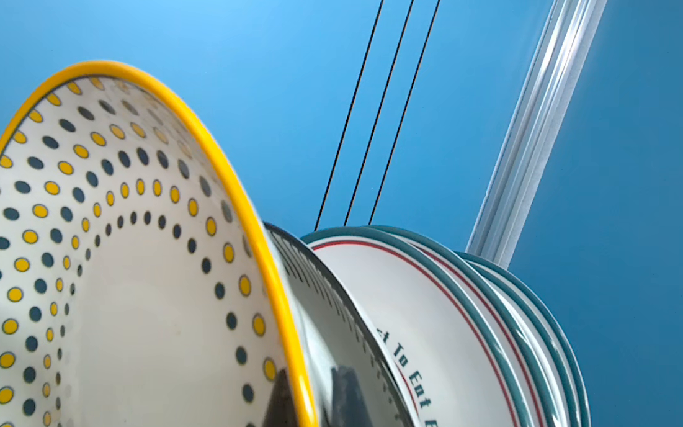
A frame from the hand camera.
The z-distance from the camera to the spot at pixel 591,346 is 51.3 centimeters.
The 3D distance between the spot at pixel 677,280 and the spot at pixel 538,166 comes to 18.7 centimeters.
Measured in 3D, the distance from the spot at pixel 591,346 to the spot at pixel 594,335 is 1.2 centimeters.
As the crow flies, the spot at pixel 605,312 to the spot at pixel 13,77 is 61.2 centimeters.
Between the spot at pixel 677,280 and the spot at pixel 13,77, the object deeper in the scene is the spot at pixel 677,280.
